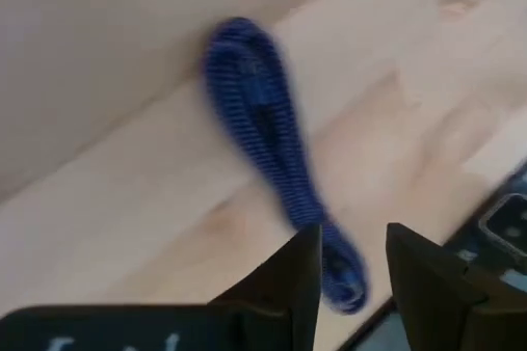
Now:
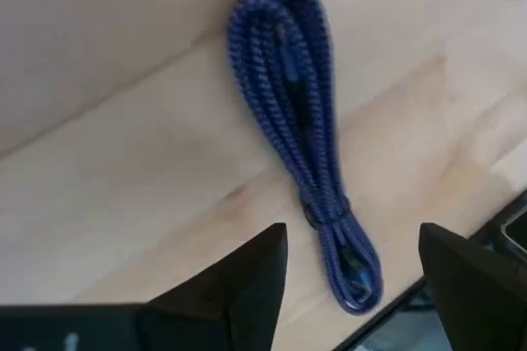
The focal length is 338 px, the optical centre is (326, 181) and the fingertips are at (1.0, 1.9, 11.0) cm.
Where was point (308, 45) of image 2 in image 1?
[271, 74]
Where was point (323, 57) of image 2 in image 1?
[283, 83]
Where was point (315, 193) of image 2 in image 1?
[292, 201]
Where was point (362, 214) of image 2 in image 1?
[344, 218]
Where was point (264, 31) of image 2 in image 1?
[232, 67]
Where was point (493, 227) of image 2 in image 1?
[473, 222]
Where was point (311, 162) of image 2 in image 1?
[286, 173]
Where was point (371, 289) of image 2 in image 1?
[360, 290]
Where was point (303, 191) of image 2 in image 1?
[283, 200]
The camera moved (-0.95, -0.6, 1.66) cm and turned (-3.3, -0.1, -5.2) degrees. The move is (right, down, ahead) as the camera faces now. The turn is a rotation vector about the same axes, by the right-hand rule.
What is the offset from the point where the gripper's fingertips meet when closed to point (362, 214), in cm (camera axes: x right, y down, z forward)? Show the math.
Same point in image 1: (344, 218)
Lens distortion: small
With the camera's turn undone = (344, 218) rotated by (3.3, 0.1, 5.2) degrees = (342, 200)
Disparity in x = 342 − 362 = -20 px
Pixels from centre = 342 − 326 = 16 px
Depth = (focal length × move right − pixels from centre × move ahead) / disparity = (338 × (-0.95) − 16 × 1.66) / (-20) = (-321.1 − 26.56) / (-20) = -347.66 / (-20) = 17.4 cm
Right of the camera = (x − centre x) × depth / focal length = (362 − 326) × 17.4 / 338 = 1.9 cm
Down from the camera = (y − centre y) × depth / focal length = (214 − 181) × 17.4 / 338 = 1.7 cm
Offset = (right, down, depth) − fingertips = (1.9, 1.7, 17.4) − (1.0, 1.9, 11.0) = (0.9, -0.2, 6.4) cm
Between the fingers? no
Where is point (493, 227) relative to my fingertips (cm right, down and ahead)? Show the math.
Same point in image 1: (473, 222)
Lens distortion: small
With the camera's turn undone = (473, 222) rotated by (3.3, 0.1, 5.2) degrees = (469, 215)
Disparity in x = 469 − 493 = -24 px
Pixels from centre = 469 − 326 = 143 px
Depth = (focal length × move right − pixels from centre × move ahead) / disparity = (338 × (-0.95) − 143 × 1.66) / (-24) = (-321.1 − 237.38) / (-24) = -558.48 / (-24) = 23.3 cm
Right of the camera = (x − centre x) × depth / focal length = (493 − 326) × 23.3 / 338 = 11.5 cm
Down from the camera = (y − centre y) × depth / focal length = (227 − 181) × 23.3 / 338 = 3.2 cm
Offset = (right, down, depth) − fingertips = (11.5, 3.2, 23.3) − (1.0, 1.9, 11.0) = (10.5, 1.3, 12.3) cm
Between the fingers? no
